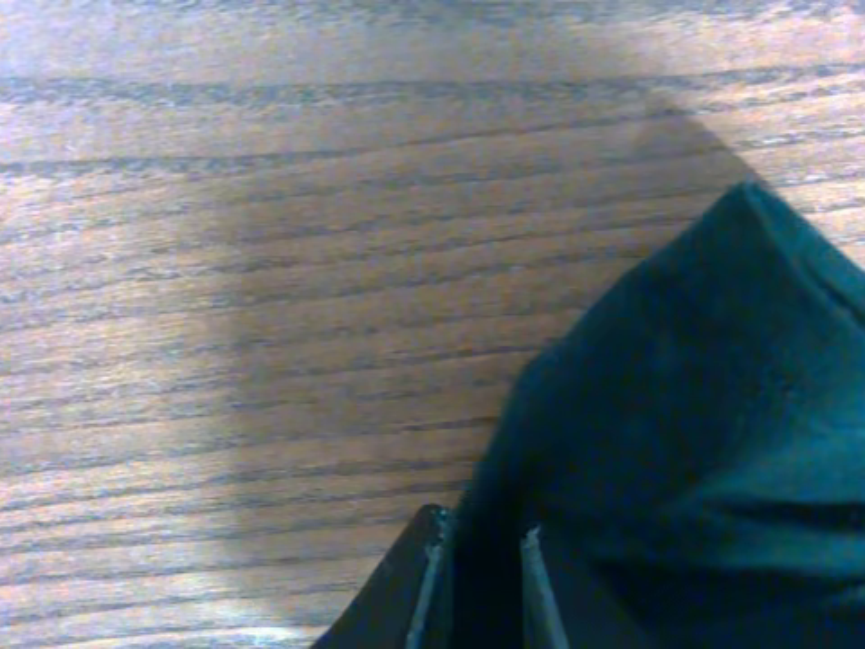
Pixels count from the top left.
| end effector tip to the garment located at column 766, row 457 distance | 5.5 cm |
